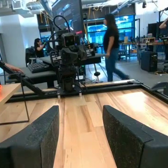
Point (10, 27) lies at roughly 462 centimeters from the camera.
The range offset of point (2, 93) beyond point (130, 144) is 33 centimeters.
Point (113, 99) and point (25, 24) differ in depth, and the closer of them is point (113, 99).
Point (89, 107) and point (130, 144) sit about 55 centimeters from each other.
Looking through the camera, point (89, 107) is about 62 centimeters away.
